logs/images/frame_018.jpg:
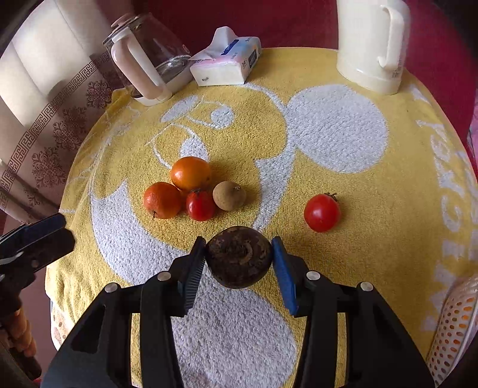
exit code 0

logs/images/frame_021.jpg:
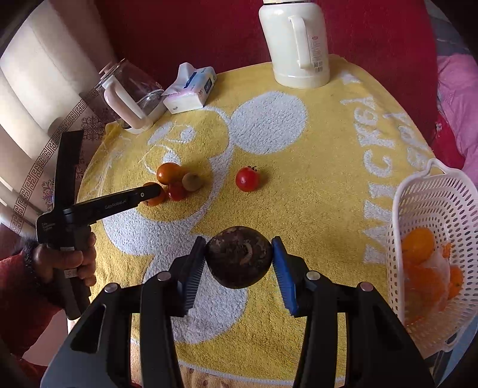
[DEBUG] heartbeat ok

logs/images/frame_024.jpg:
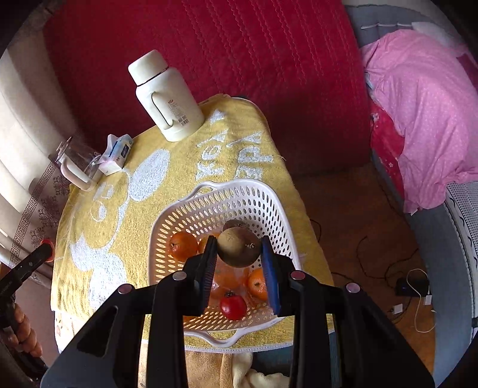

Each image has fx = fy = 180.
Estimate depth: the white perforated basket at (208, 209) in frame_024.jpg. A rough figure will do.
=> ~24 centimeters
